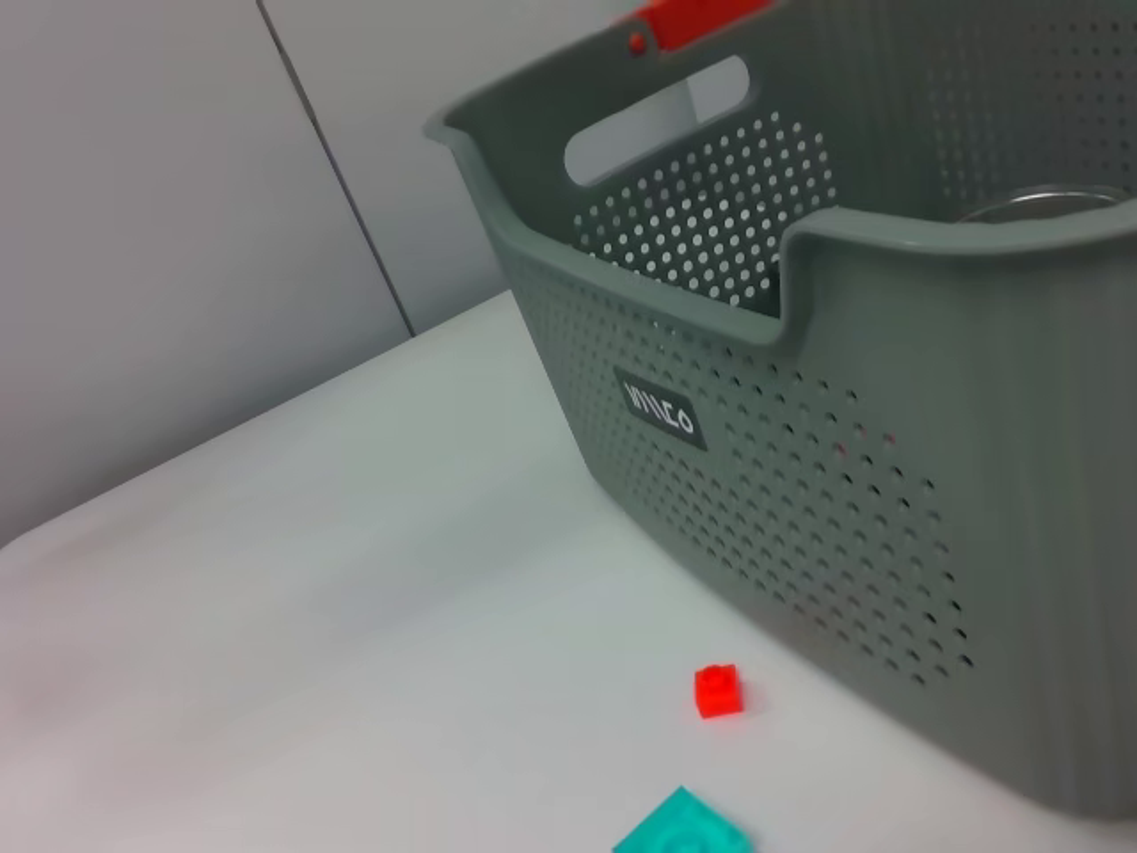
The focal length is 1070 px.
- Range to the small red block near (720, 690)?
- 15.3 in
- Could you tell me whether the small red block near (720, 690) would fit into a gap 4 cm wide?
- yes
